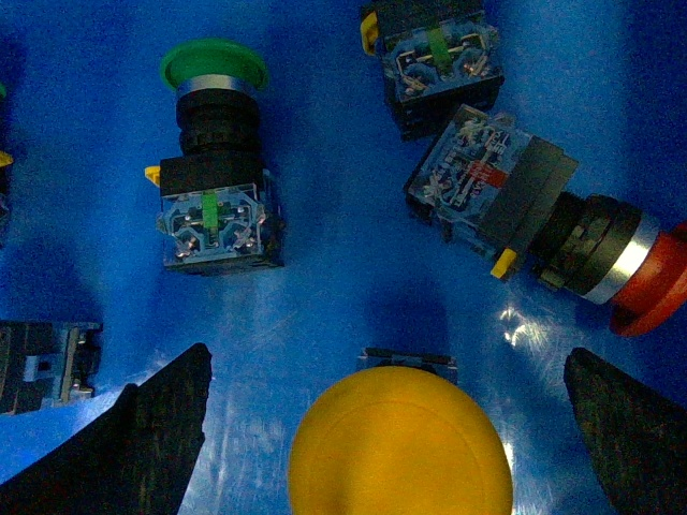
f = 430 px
Ignoring sideways offset, the green-capped pushbutton near <215, 70> is ahead of the fingertips along the approach axis by 8 centimetres.
In the wrist camera image, pointing straight at the red button near <657, 280> requires the gripper to move up.
Measured from the fingertips, the yellow button near <399, 450> is 3 centimetres away.
